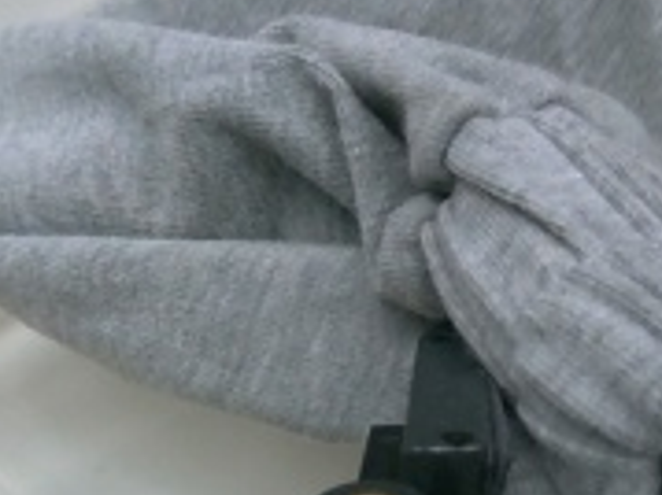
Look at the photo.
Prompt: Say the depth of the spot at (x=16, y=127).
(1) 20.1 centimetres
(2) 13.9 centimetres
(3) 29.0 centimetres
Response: 2

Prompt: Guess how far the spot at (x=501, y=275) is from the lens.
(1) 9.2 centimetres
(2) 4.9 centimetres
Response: 1

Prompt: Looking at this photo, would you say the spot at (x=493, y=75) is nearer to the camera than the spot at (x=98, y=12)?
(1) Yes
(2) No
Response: 1

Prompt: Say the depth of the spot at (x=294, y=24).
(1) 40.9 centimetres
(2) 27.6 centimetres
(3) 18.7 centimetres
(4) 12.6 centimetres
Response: 4

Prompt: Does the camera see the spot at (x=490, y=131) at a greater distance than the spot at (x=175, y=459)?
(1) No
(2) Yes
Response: 1

